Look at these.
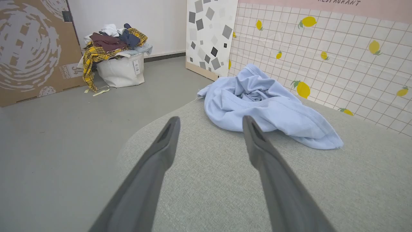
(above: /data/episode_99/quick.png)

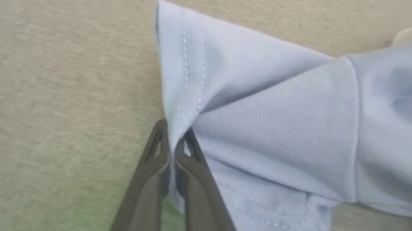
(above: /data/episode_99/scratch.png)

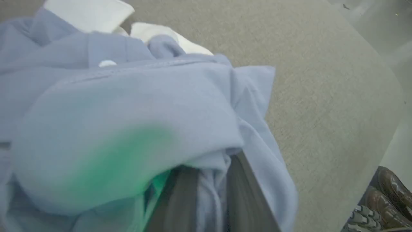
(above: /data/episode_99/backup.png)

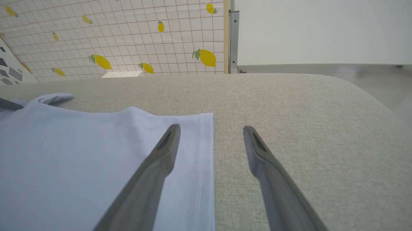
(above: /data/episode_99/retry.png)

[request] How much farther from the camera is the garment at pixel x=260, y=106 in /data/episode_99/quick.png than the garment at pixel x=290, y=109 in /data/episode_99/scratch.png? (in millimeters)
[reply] 175mm.
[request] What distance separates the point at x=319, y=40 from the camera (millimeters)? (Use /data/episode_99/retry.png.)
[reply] ~770mm.
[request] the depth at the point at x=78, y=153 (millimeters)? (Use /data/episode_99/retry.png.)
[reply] ~187mm.
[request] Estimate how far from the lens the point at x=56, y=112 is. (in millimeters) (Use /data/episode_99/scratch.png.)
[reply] ~108mm.
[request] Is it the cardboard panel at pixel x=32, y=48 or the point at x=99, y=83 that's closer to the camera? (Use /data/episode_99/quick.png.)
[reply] The cardboard panel at pixel x=32, y=48.
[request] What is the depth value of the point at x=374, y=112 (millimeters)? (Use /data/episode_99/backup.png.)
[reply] ~258mm.
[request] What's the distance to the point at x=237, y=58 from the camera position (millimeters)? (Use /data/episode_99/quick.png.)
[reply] ~1110mm.
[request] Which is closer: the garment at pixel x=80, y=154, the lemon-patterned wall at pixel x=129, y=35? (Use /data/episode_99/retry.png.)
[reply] The garment.
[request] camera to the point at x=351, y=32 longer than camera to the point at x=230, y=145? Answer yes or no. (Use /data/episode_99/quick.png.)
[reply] Yes.
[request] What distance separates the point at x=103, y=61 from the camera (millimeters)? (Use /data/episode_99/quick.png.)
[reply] ~1057mm.
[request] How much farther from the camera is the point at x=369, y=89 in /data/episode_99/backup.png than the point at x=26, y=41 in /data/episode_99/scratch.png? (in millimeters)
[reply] 143mm.
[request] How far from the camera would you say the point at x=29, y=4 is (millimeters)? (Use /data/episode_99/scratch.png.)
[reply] ~132mm.
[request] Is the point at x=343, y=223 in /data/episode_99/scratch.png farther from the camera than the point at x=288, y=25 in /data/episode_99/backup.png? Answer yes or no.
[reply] No.
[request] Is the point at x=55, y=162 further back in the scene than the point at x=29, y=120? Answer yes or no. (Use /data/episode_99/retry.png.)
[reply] No.
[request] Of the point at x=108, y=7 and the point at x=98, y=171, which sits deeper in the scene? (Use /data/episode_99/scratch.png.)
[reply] The point at x=108, y=7.
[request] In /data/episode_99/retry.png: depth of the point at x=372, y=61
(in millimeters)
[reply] ~799mm.
